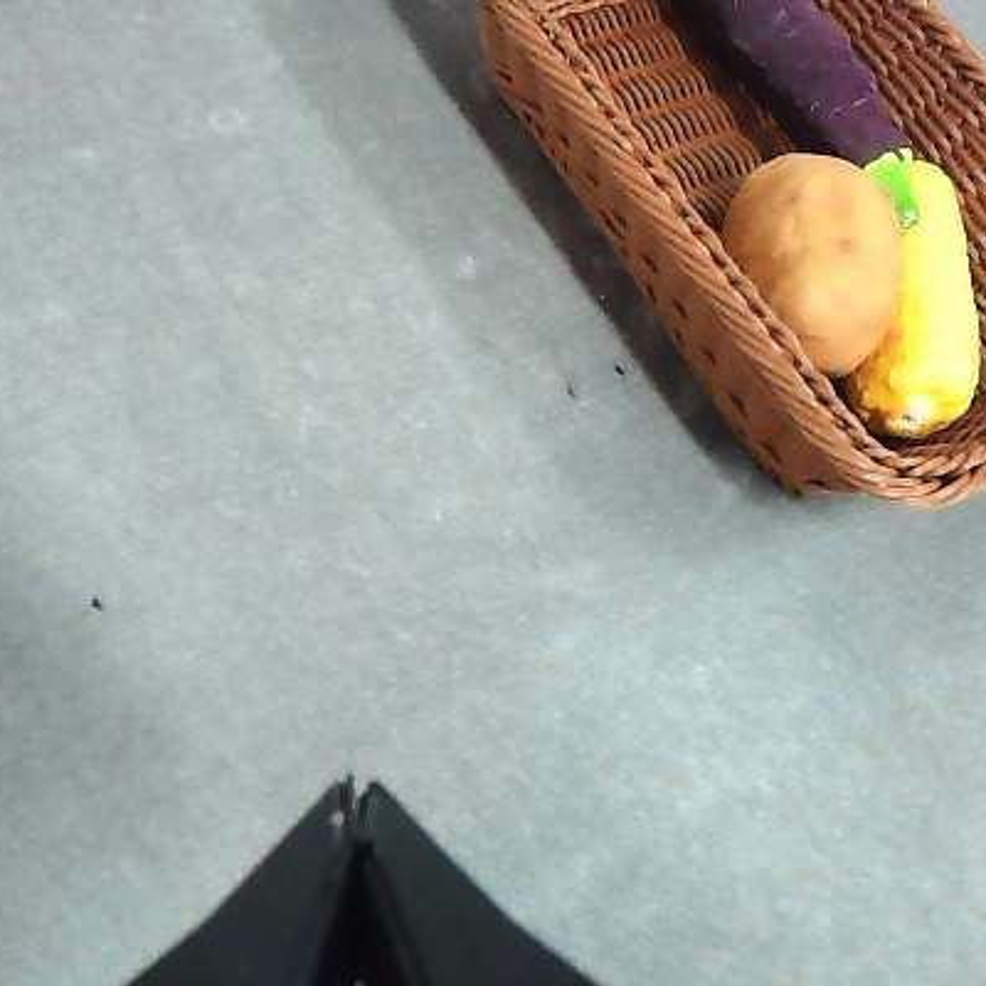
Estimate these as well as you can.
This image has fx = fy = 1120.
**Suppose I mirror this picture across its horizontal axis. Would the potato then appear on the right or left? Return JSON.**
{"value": "right"}

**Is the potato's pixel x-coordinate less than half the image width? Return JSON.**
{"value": "no"}

